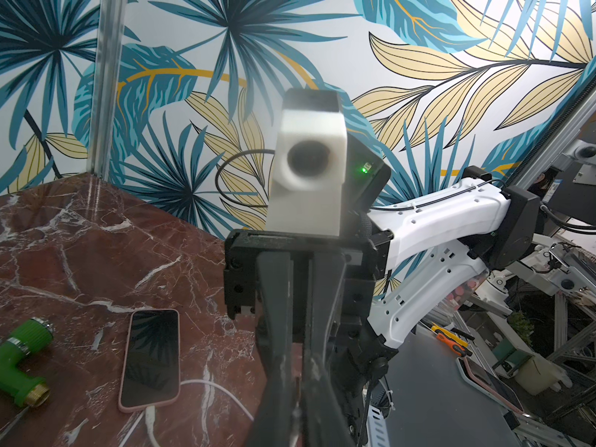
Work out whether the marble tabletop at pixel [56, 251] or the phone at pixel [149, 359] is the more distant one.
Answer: the marble tabletop
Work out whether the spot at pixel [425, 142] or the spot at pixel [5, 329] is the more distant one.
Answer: the spot at pixel [425, 142]
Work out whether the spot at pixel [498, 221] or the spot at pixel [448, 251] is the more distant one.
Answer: the spot at pixel [448, 251]
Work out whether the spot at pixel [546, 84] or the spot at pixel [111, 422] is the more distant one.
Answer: the spot at pixel [546, 84]
